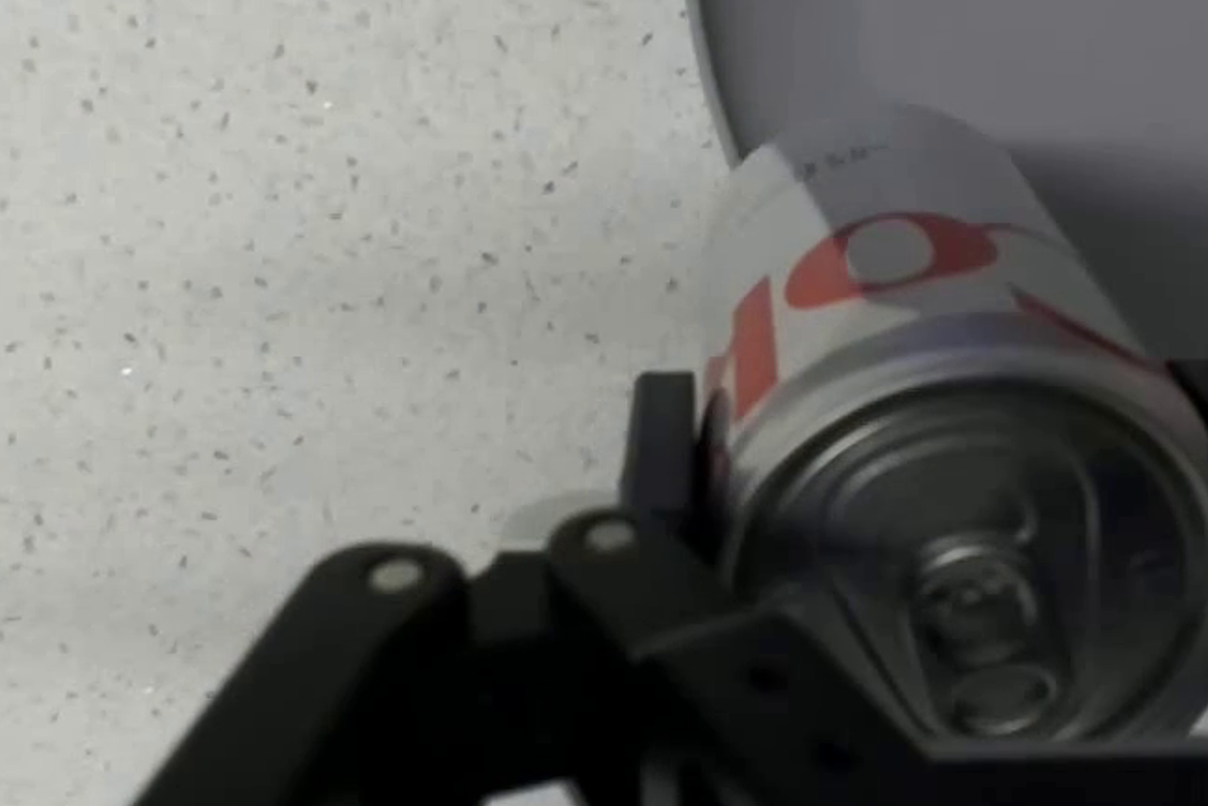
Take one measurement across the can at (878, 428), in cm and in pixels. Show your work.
True span ~ 5.1 cm
Opposite edges: (706, 440), (1193, 407)
Span in pixels = sqrt((1193 - 706)**2 + (440 - 407)**2) = 488 px
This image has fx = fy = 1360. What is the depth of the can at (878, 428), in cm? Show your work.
Depth = focal length * true span / span in pixels = 1360 * 5.1 / 488 = 14.2 cm
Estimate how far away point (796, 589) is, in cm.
14.3
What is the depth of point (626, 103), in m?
0.27
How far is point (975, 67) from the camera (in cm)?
26.8
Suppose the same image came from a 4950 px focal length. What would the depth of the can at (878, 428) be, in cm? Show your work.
Depth = focal length * true span / span in pixels = 4950 * 5.1 / 488 = 51.7 cm
